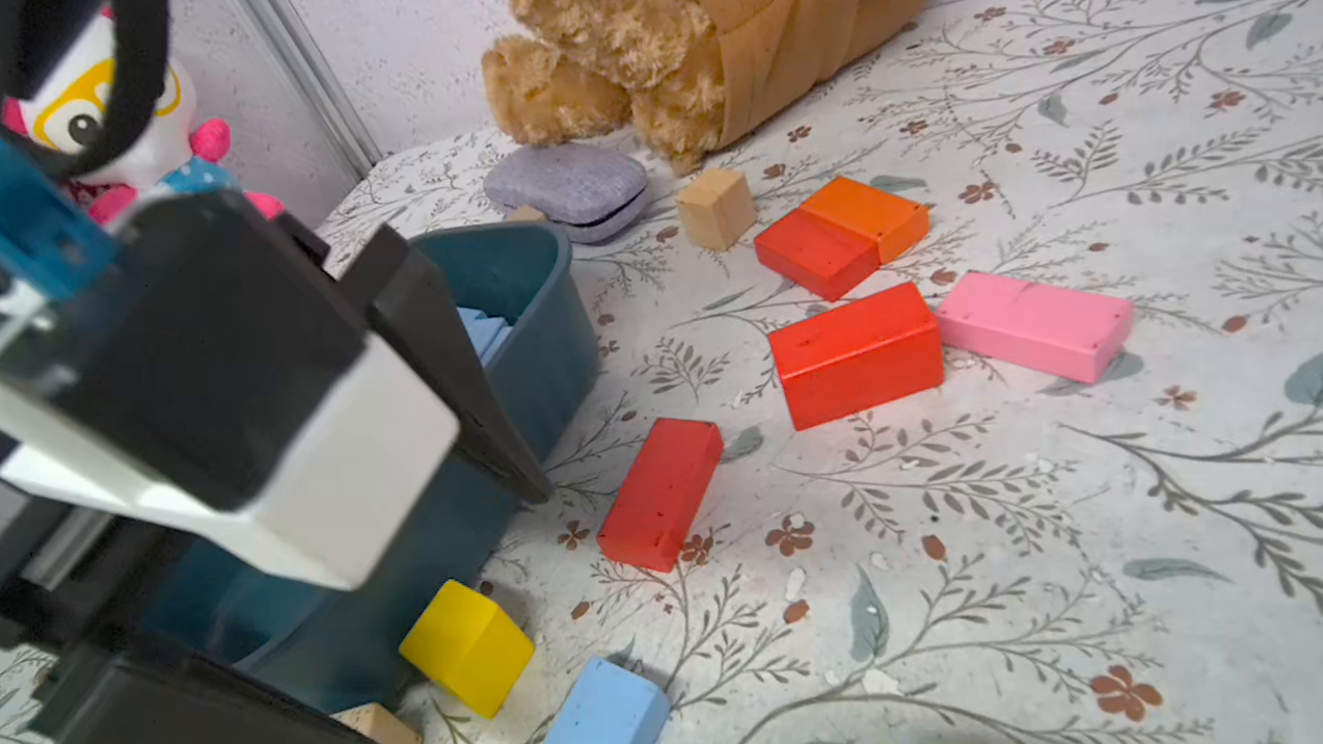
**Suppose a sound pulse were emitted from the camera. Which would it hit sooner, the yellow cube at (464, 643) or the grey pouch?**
The yellow cube.

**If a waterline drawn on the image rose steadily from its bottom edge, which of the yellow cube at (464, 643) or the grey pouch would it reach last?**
The grey pouch.

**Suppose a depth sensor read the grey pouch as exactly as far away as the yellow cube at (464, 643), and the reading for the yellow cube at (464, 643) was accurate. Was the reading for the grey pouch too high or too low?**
Too low.

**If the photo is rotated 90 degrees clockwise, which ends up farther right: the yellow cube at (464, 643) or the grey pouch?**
The grey pouch.

